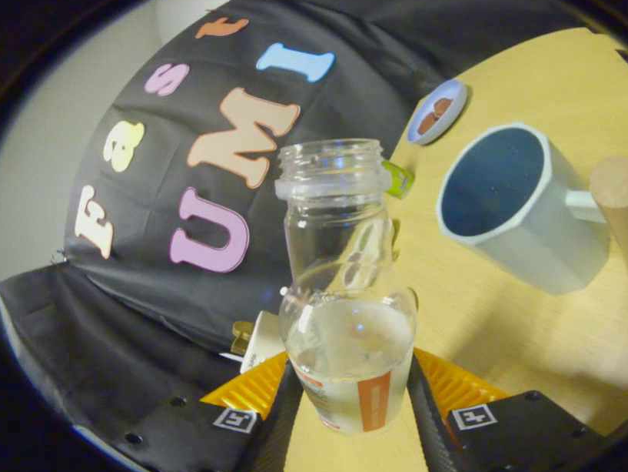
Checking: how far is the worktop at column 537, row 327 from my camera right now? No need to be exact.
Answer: roughly 12 centimetres
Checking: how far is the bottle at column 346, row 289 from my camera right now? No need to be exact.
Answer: roughly 9 centimetres
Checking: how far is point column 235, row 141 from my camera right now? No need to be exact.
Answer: roughly 78 centimetres
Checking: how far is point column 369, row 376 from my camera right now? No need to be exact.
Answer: roughly 9 centimetres
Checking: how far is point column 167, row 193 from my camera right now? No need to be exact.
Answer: roughly 81 centimetres
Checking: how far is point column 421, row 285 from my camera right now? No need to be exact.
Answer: roughly 30 centimetres
